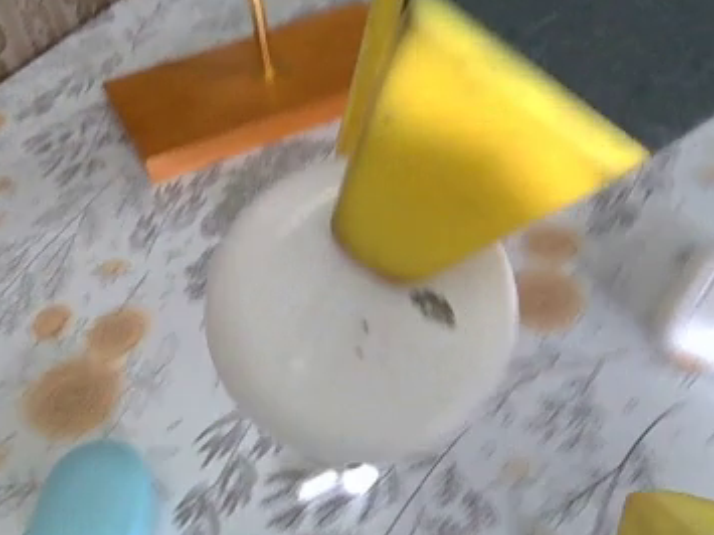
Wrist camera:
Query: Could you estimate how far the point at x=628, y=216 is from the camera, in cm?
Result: 41.7cm from the camera.
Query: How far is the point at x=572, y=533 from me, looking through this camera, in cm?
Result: 28.8cm from the camera.
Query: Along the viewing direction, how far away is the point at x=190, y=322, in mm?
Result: 381mm.
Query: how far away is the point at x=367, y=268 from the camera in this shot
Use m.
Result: About 0.116m from the camera.
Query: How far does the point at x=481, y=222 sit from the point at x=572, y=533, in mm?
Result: approx 216mm
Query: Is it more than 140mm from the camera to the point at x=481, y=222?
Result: No.
